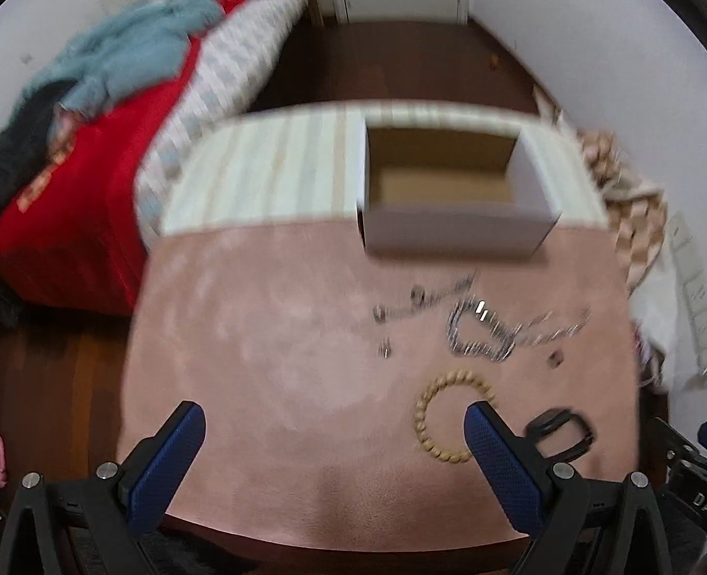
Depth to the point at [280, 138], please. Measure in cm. 40.4
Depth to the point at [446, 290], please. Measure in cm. 29.2
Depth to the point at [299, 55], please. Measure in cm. 139.8
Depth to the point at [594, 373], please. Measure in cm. 24.3
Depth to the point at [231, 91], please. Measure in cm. 49.9
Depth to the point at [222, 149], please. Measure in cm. 41.1
